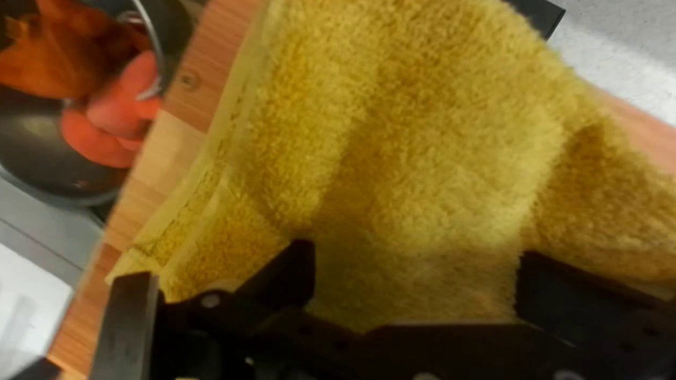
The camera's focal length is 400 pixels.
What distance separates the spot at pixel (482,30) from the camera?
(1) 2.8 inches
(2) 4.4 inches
2
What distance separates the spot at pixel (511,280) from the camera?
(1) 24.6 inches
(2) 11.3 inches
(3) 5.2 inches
3
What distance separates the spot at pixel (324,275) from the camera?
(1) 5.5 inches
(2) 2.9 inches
1
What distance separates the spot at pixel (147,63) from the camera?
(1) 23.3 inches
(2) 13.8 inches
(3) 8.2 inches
3
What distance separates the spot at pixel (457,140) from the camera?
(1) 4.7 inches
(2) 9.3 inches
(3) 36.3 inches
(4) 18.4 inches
1
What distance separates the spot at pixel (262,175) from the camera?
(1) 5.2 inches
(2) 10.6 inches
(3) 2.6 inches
1
